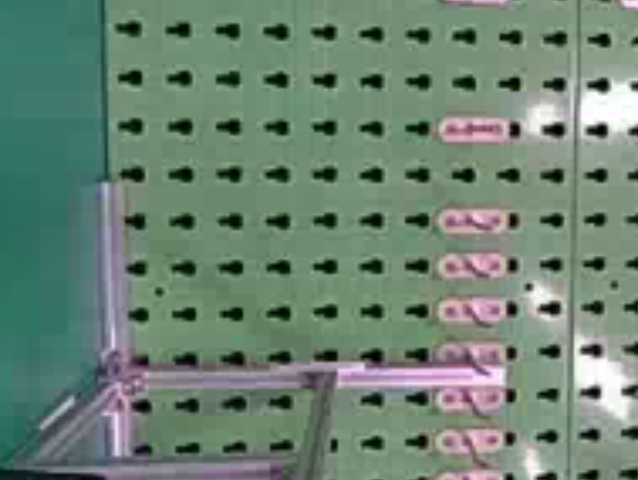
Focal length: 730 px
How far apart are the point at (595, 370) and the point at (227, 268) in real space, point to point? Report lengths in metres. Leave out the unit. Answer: 0.429
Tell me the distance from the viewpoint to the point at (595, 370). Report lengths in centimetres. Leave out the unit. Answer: 80.2
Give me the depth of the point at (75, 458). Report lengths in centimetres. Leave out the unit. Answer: 75.4
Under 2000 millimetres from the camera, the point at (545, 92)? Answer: yep
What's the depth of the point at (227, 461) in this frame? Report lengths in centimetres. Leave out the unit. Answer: 59.5
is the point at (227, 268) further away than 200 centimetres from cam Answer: nope
